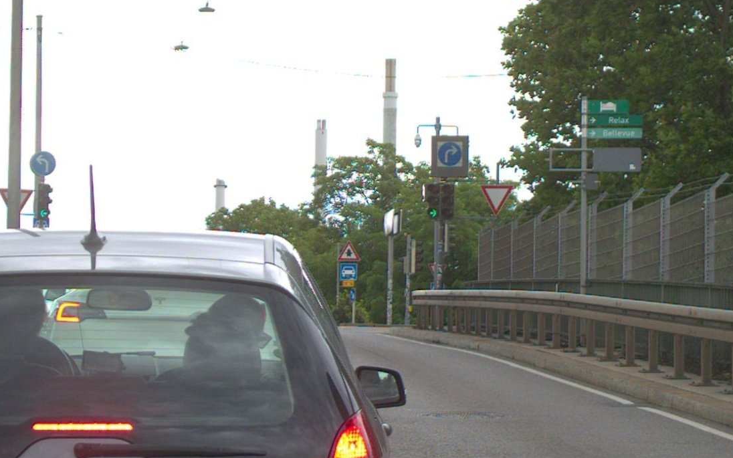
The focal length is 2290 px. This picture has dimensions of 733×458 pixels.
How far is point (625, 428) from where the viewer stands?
1993cm

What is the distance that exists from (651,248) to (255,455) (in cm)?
2706

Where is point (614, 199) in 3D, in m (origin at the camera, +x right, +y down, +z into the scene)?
(4.31, -0.51, 40.05)

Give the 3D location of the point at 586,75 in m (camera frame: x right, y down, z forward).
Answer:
(3.87, -2.69, 40.70)

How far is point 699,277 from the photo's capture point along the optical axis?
2933cm

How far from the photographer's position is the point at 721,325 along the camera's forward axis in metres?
23.7

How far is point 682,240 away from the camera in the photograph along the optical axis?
30.3 meters

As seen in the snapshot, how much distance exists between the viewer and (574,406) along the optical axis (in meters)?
22.7

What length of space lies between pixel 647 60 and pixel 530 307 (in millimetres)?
4974

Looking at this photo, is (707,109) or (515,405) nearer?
(515,405)

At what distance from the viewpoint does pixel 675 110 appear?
39.3 metres

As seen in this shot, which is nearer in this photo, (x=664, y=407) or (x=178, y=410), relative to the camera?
(x=178, y=410)

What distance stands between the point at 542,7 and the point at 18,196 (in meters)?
20.2

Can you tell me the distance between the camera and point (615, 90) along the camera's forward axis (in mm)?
41592

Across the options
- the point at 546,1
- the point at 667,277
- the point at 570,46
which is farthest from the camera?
the point at 570,46

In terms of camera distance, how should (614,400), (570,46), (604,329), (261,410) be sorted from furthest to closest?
(570,46), (604,329), (614,400), (261,410)

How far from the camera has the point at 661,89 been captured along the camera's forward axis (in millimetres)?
39683

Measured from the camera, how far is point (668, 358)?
97.1 ft

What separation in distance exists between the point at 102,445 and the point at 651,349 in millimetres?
22374

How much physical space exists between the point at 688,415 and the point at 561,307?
40.1 feet

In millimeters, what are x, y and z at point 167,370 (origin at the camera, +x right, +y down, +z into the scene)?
(-500, 355, 5745)

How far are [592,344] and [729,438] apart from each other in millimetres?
12507

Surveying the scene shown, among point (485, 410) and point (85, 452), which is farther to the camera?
point (485, 410)
